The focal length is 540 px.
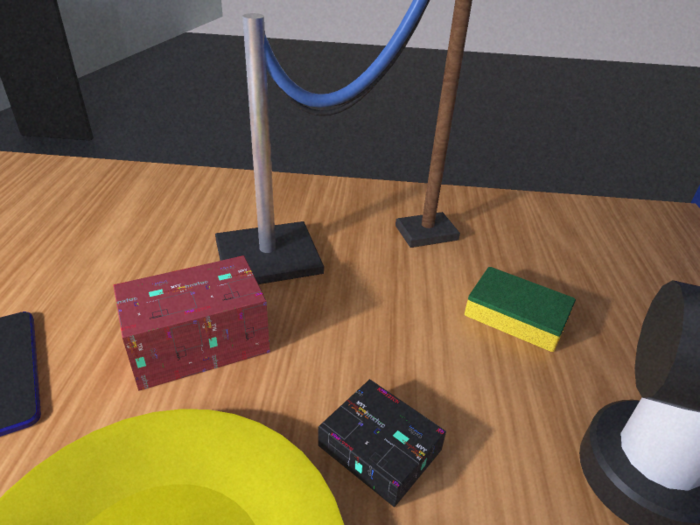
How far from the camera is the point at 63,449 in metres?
0.412

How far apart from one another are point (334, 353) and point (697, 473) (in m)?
0.310

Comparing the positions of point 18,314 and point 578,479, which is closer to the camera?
point 578,479

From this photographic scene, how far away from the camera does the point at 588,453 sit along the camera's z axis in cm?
43.2

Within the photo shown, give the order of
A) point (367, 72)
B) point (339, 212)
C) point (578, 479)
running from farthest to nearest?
1. point (339, 212)
2. point (367, 72)
3. point (578, 479)

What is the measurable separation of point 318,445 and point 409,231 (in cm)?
32.1

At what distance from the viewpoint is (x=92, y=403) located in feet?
1.559

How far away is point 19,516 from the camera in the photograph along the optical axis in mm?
377

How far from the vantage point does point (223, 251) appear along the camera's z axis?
63.4 cm

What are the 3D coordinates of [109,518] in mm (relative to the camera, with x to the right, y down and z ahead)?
(-176, 187, 392)

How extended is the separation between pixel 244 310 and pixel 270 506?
0.166 metres

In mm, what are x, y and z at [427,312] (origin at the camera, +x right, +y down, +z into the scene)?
(85, 55, 588)

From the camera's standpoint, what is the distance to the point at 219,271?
518mm

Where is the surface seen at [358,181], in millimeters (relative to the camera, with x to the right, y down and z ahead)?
(13, -122, 811)

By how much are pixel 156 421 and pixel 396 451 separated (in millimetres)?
196

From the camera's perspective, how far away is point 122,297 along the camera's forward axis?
48.3 centimetres

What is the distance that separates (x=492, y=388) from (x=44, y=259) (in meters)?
0.524

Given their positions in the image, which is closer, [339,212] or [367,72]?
[367,72]

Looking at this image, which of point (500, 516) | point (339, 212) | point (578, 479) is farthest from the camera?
point (339, 212)

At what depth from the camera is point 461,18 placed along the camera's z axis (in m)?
0.538

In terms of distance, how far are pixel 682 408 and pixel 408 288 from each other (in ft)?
1.026

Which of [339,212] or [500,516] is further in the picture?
[339,212]

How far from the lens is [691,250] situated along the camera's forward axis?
0.705m
